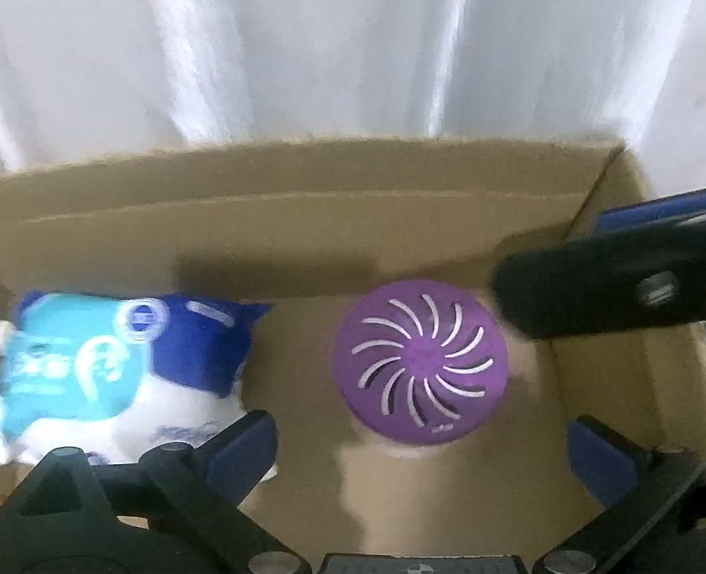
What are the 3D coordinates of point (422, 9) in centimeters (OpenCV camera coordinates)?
(2.8, -13.1, 20.7)

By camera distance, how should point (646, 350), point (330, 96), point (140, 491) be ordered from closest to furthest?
point (140, 491) → point (646, 350) → point (330, 96)

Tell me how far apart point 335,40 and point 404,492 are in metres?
0.198

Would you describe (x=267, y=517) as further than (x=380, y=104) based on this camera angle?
No

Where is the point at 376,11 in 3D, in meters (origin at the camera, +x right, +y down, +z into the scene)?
(0.007, -0.124, 0.200)

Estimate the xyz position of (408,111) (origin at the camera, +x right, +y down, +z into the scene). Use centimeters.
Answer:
(2.8, -9.5, 25.8)

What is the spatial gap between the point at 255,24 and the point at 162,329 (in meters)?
0.128

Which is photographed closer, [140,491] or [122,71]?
[140,491]

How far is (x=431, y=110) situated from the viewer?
0.864ft

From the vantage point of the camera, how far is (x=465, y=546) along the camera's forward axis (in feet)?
0.597

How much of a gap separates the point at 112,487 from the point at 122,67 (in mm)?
171

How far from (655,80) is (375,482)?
10.82 inches

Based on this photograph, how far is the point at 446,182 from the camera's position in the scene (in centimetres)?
17.6

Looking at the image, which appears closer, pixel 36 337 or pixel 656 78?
pixel 36 337

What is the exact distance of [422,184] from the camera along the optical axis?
0.176 metres

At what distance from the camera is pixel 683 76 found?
0.236 meters

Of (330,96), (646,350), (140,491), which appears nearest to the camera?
(140,491)

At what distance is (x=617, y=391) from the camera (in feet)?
0.595

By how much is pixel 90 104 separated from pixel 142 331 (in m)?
0.106

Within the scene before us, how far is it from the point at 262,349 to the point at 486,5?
201 mm

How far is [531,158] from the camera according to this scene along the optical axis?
0.548ft

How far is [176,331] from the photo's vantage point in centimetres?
18.3

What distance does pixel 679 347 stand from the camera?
148 millimetres
